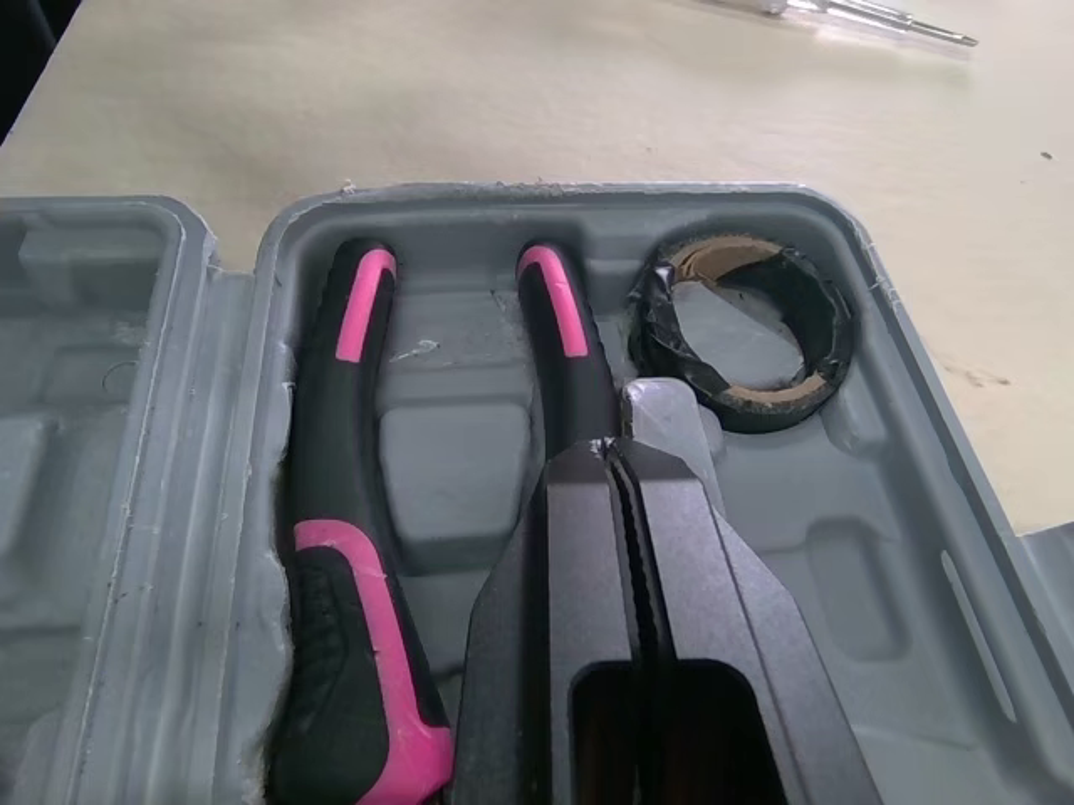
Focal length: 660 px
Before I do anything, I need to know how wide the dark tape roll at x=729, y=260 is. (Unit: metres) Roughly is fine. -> 0.04m
